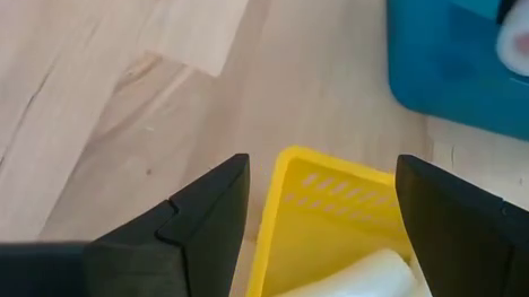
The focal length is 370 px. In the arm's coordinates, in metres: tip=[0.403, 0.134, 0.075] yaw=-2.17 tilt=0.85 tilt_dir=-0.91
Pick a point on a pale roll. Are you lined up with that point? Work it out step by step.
Pale roll: at (349, 281)
Where the gripper would land if lowered straight down: (259, 210)
Error right in the image ≈ 0.037 m
Error up in the image ≈ -0.031 m
Image right, in the arm's axes = (cos(yaw), sin(yaw)) = (cos(-2.17), sin(-2.17)) = (-0.564, -0.826)
Image up, in the arm's axes = (-sin(yaw), cos(yaw)) = (0.826, -0.564)
Move = error right · image right + error up · image up = 0.037 · (-0.564, -0.826) + (-0.031) · (0.826, -0.564) = (-0.046, -0.013) m
Goal = tip + move = (0.403, 0.134) + (-0.046, -0.013) = (0.357, 0.121) m
Length of the move = √((-0.046)² + (-0.013)²) = 0.048 m
Lined up (within 0.02 m)? 0.048 ≥ 0.02, so no
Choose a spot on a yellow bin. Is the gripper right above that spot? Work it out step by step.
Yellow bin: at (310, 204)
Where the gripper would land if lowered straight down: (259, 210)
Error right in the image ≈ 0.022 m
Error up in the image ≈ 0.002 m
Image right, in the arm's axes = (cos(yaw), sin(yaw)) = (cos(-2.17), sin(-2.17)) = (-0.564, -0.826)
Image up, in the arm's axes = (-sin(yaw), cos(yaw)) = (0.826, -0.564)
Move = error right · image right + error up · image up = 0.022 · (-0.564, -0.826) + 0.002 · (0.826, -0.564) = (-0.011, -0.019) m
Goal = tip + move = (0.403, 0.134) + (-0.011, -0.019) = (0.392, 0.115) m
Length of the move = √((-0.011)² + (-0.019)²) = 0.022 m
Lined up (within 0.02 m)? 0.022 ≥ 0.02, so no
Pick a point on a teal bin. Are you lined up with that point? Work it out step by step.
Teal bin: at (468, 59)
Where the gripper would land if lowered straight down: (259, 210)
Error right in the image ≈ 0.090 m
Error up in the image ≈ 0.070 m
Image right, in the arm's axes = (cos(yaw), sin(yaw)) = (cos(-2.17), sin(-2.17)) = (-0.564, -0.826)
Image up, in the arm's axes = (-sin(yaw), cos(yaw)) = (0.826, -0.564)
Move = error right · image right + error up · image up = 0.090 · (-0.564, -0.826) + 0.070 · (0.826, -0.564) = (0.007, -0.114) m
Goal = tip + move = (0.403, 0.134) + (0.007, -0.114) = (0.410, 0.020) m
Length of the move = √(0.007² + (-0.114)²) = 0.114 m
Lined up (within 0.02 m)? 0.114 ≥ 0.02, so no
